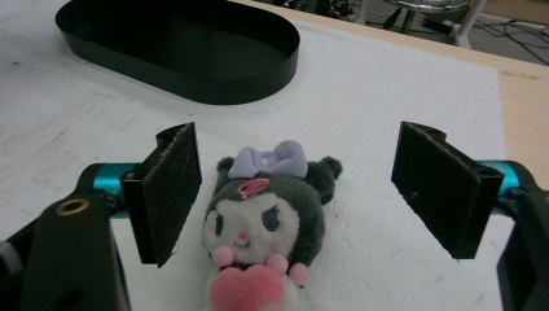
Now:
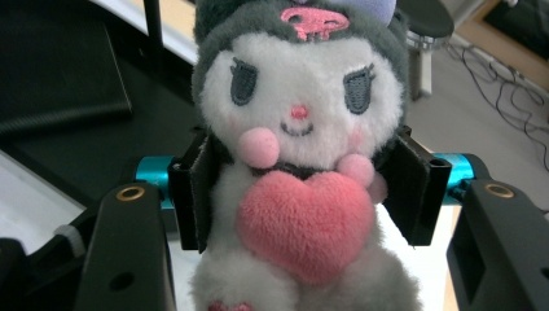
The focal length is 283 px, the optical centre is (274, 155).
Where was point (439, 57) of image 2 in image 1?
[477, 37]
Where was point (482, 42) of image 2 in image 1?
[526, 14]
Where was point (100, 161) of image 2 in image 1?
[181, 70]
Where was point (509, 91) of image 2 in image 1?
out of view
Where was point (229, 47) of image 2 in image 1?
moved
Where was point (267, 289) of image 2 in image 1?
out of view
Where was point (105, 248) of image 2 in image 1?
on the gripper
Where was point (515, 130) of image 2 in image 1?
out of view
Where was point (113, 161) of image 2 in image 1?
[190, 69]
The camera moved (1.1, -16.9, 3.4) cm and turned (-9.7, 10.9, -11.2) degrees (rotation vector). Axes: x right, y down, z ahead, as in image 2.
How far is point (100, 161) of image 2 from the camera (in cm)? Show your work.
In image 1: (181, 70)
Lens distortion: small
Without the rotation = (181, 70) rotated by (9.7, -10.9, 11.2) degrees = (134, -21)
Disparity in y = -21 − 161 = -182 px
Pixels from centre = -21 − 155 = -176 px
Depth = (focal length × move down − pixels from centre × move ahead) / disparity = (283 × (-16.9) − (-176) × 3.4) / (-182) = (-4782.7 − (-598.4)) / (-182) = -4184.3 / (-182) = 23.0 cm
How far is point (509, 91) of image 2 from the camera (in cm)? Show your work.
In image 1: out of view, so can't triangulate
Depth by eye ≈ 182.0 cm
